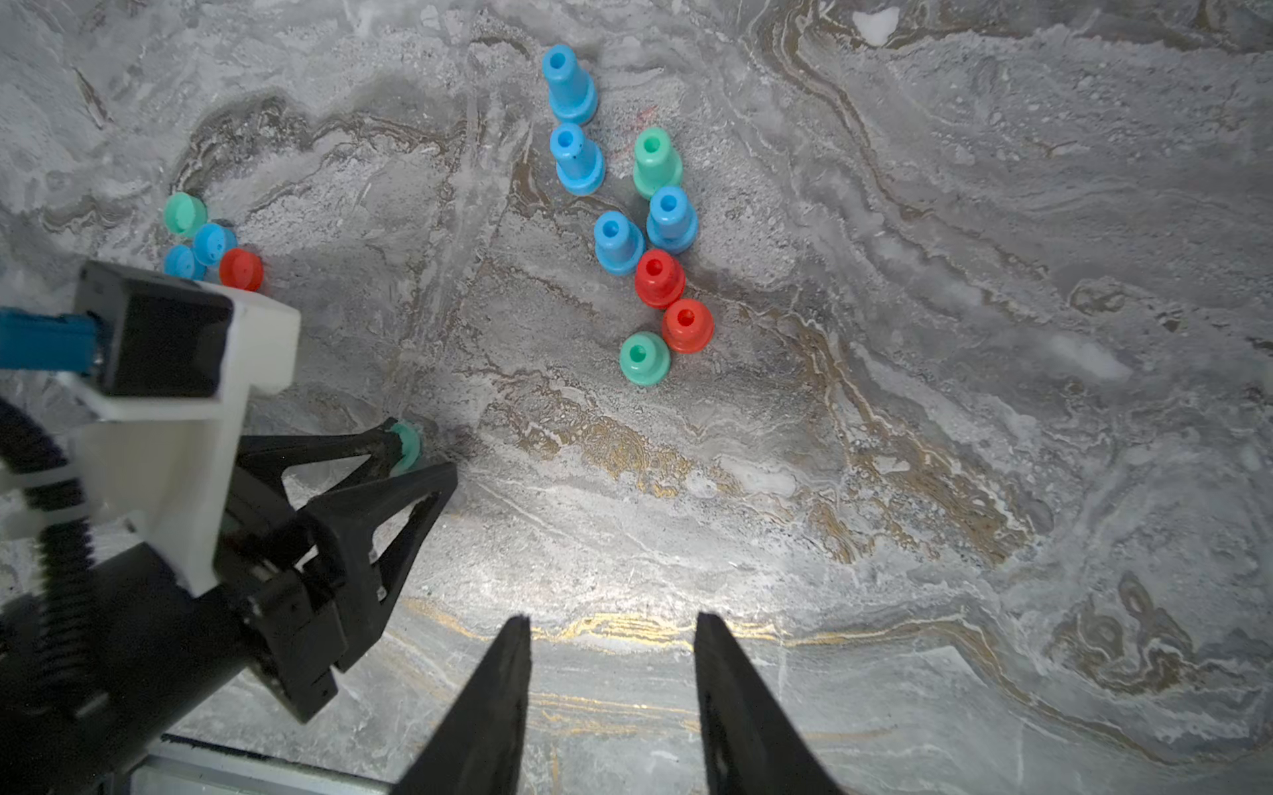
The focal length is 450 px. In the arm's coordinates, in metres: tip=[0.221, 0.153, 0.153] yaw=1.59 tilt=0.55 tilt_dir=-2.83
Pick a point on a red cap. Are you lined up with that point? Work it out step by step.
Red cap: pixel (687, 318)
Where the gripper would land: (667, 509)
Offset right in the image ≈ 0.011 m
Offset up in the image ≈ 0.090 m
Image right, in the arm's axes = (cos(yaw), sin(yaw)) = (cos(1.59), sin(1.59)) = (-0.019, 1.000)
Image up, in the arm's axes = (-sin(yaw), cos(yaw)) = (-1.000, -0.019)
Move = offset right × image right + offset up × image up = 0.011 × (-0.019, 1.000) + 0.090 × (-1.000, -0.019) = (-0.090, 0.009) m
Target = tip + move = (0.221, 0.153) + (-0.090, 0.009) = (0.131, 0.162) m
Distance to move = √((-0.090)² + 0.009²) = 0.090 m
Lined up (within 0.02 m)? 0.090 ≥ 0.02, so no
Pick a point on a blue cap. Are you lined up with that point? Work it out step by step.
Blue cap: pixel (620, 241)
Where the gripper would land: (667, 509)
Offset right in the image ≈ -0.020 m
Offset up in the image ≈ 0.123 m
Image right, in the arm's axes = (cos(yaw), sin(yaw)) = (cos(1.59), sin(1.59)) = (-0.019, 1.000)
Image up, in the arm's axes = (-sin(yaw), cos(yaw)) = (-1.000, -0.019)
Move = offset right × image right + offset up × image up = -0.020 × (-0.019, 1.000) + 0.123 × (-1.000, -0.019) = (-0.123, -0.022) m
Target = tip + move = (0.221, 0.153) + (-0.123, -0.022) = (0.098, 0.131) m
Distance to move = √((-0.123)² + (-0.022)²) = 0.125 m
Lined up (within 0.02 m)? 0.125 ≥ 0.02, so no
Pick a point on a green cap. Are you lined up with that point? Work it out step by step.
Green cap: pixel (660, 169)
Where the gripper would land: (667, 509)
Offset right in the image ≈ -0.002 m
Offset up in the image ≈ 0.157 m
Image right, in the arm's axes = (cos(yaw), sin(yaw)) = (cos(1.59), sin(1.59)) = (-0.019, 1.000)
Image up, in the arm's axes = (-sin(yaw), cos(yaw)) = (-1.000, -0.019)
Move = offset right × image right + offset up × image up = -0.002 × (-0.019, 1.000) + 0.157 × (-1.000, -0.019) = (-0.157, -0.005) m
Target = tip + move = (0.221, 0.153) + (-0.157, -0.005) = (0.064, 0.148) m
Distance to move = √((-0.157)² + (-0.005)²) = 0.157 m
Lined up (within 0.02 m)? 0.157 ≥ 0.02, so no
